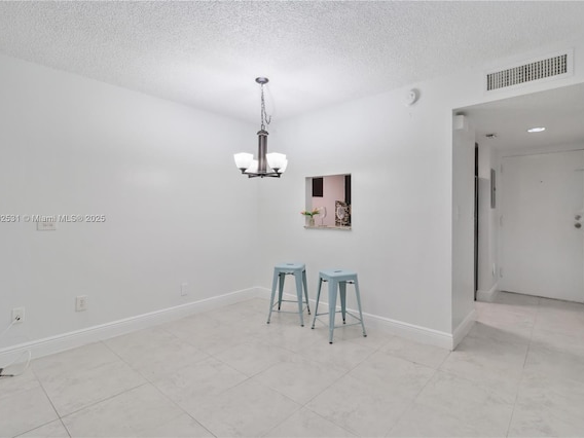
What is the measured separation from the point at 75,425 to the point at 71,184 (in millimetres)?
1908

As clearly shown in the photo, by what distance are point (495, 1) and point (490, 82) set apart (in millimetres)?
832

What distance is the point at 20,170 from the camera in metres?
2.55

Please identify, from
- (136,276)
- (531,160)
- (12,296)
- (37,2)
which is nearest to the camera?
(37,2)

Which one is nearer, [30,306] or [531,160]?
[30,306]

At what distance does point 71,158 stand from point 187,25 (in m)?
1.63

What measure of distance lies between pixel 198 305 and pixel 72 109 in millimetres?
2312

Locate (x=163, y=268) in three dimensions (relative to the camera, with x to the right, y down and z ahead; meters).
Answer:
(-1.37, 0.53, 3.40)

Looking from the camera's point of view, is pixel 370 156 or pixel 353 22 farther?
pixel 370 156

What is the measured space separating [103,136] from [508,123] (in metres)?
3.92

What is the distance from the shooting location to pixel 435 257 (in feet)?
9.02

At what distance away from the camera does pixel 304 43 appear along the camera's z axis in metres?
2.22

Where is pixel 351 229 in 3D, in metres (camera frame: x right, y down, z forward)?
(0.64, 0.12, 3.32)

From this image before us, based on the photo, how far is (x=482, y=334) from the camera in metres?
2.96

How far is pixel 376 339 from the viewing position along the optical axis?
113 inches

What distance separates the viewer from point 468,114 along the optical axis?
2.81 m

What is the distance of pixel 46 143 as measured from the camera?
266 centimetres

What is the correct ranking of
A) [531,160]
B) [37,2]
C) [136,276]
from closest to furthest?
1. [37,2]
2. [136,276]
3. [531,160]

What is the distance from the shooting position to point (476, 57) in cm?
237

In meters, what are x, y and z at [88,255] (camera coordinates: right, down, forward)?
(-1.83, 0.33, 2.89)

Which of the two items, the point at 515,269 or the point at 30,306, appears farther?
the point at 515,269

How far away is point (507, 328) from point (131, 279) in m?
3.80

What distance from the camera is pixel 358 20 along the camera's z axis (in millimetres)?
1947
